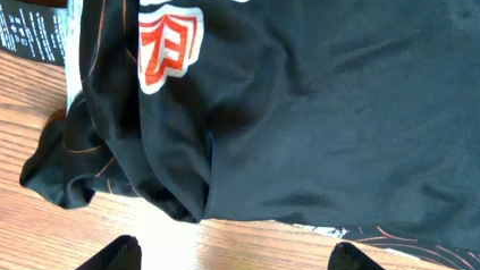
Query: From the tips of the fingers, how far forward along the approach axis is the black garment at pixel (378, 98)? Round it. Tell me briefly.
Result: Approx. 3 inches.
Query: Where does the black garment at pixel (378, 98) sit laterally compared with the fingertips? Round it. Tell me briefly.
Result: 2 inches right, more or less.
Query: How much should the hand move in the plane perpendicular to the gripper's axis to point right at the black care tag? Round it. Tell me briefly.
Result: 3 inches left and 2 inches up in the gripper's frame.
